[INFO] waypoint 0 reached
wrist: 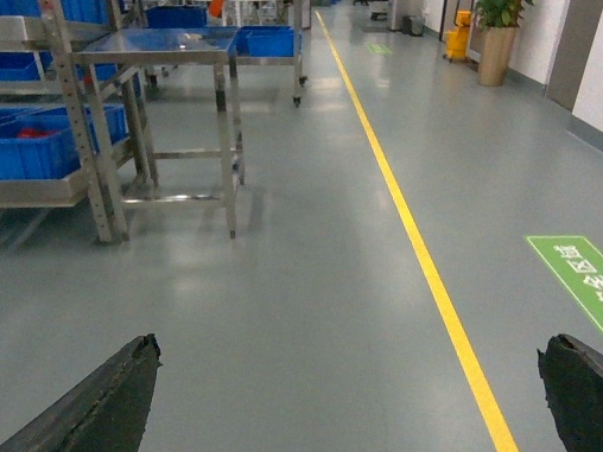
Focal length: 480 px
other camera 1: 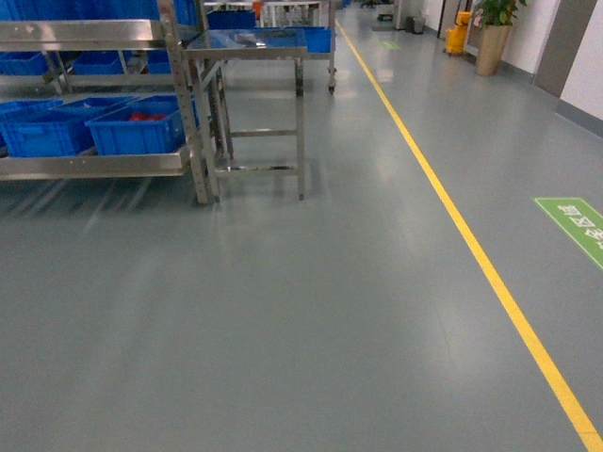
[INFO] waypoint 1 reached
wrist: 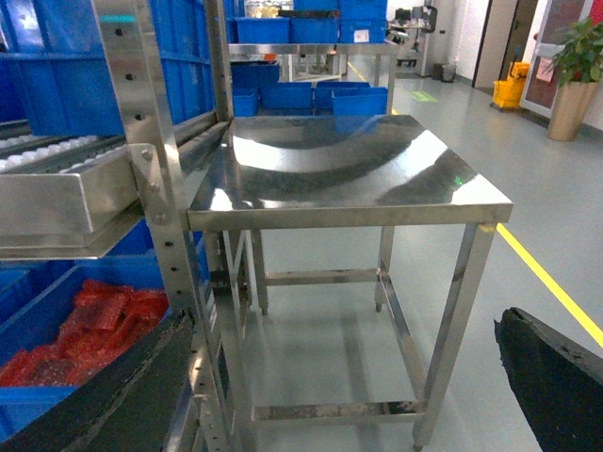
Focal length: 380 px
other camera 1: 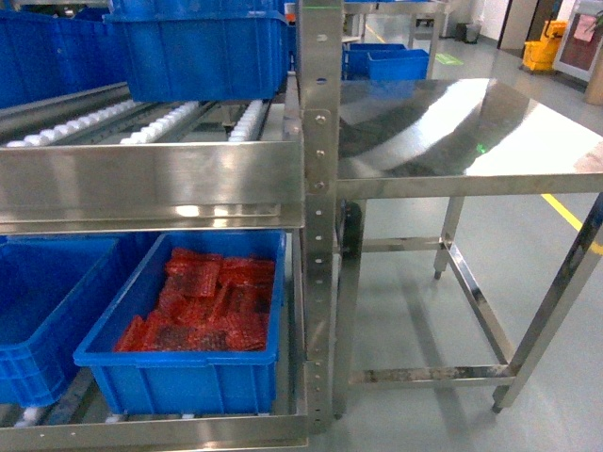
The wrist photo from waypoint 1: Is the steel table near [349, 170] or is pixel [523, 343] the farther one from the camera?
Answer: The steel table near [349, 170] is farther.
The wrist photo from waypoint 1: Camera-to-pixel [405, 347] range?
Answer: Somewhere near 1.1 metres.
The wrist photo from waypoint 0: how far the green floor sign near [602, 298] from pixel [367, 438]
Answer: roughly 1.1 metres
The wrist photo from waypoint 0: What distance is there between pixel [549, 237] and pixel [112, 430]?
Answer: They're about 2.3 metres apart.
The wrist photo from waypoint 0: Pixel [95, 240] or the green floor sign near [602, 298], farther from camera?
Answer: Pixel [95, 240] lies farther out.
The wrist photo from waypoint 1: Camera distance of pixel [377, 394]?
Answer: It's 1.2 metres away.
